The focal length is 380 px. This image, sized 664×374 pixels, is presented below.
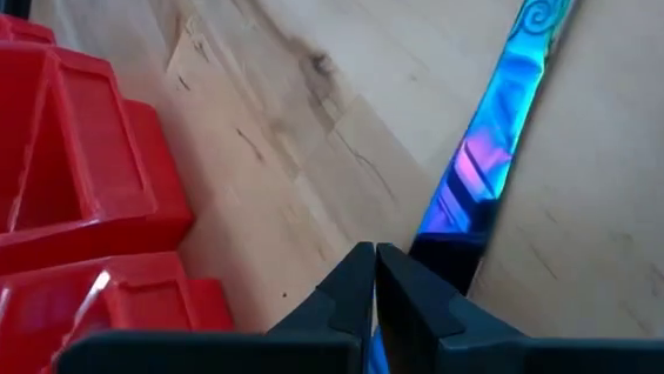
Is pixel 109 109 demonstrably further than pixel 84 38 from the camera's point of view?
No

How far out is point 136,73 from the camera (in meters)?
0.242

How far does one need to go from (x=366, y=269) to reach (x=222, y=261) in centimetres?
11.3

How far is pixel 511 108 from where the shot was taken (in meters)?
0.092

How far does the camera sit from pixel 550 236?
8.8 centimetres

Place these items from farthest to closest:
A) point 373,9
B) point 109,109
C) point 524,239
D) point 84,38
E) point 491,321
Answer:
point 84,38
point 109,109
point 373,9
point 524,239
point 491,321

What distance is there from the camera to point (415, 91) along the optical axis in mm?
111

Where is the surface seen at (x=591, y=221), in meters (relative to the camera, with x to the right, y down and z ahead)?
(0.057, 0.008, 0.082)

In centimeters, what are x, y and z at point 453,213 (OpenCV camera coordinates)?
(3.3, 0.7, 10.2)

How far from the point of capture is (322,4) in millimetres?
135

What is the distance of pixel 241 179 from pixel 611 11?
0.138 m

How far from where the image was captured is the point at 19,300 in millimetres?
128

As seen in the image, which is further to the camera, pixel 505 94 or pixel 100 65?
pixel 100 65

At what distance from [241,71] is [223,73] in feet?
0.045

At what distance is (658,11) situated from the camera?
74 millimetres

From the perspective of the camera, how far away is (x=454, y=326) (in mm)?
60

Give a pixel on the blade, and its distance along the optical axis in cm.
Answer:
(490, 155), 9.5 cm

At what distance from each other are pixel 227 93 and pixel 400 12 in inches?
3.63
